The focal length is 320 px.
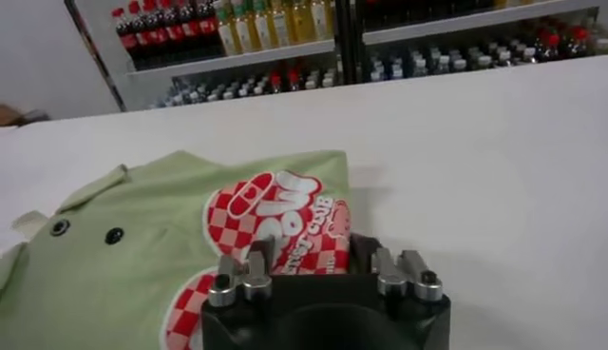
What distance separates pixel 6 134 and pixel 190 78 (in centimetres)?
102.6

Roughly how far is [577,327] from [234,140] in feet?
1.197

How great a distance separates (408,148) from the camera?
336mm

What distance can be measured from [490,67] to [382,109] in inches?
37.51

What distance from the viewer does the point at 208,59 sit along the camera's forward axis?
1264mm

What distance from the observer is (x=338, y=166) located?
28.6 centimetres

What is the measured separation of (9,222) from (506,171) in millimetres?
535

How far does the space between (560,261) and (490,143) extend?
0.487ft

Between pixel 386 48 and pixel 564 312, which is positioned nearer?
pixel 564 312

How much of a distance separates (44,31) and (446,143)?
7.130ft

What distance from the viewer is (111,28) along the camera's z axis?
1288 millimetres

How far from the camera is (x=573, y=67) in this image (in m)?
0.413

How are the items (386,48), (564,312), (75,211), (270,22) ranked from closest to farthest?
1. (564,312)
2. (75,211)
3. (270,22)
4. (386,48)

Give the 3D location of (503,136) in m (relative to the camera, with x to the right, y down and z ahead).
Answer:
(0.202, -0.043, 0.321)

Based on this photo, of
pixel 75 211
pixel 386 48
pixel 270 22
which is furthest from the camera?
pixel 386 48

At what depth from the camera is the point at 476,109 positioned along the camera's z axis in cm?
37.4

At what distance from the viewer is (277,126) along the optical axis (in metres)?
0.419

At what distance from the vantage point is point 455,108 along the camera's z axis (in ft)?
1.263

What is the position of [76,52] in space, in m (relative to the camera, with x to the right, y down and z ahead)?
(-1.262, -0.686, 1.703)

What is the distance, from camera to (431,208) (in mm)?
258

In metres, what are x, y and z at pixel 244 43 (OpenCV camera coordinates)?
(-0.243, -0.520, 1.207)

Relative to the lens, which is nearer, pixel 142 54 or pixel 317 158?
pixel 317 158

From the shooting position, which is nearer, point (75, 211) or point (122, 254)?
point (122, 254)
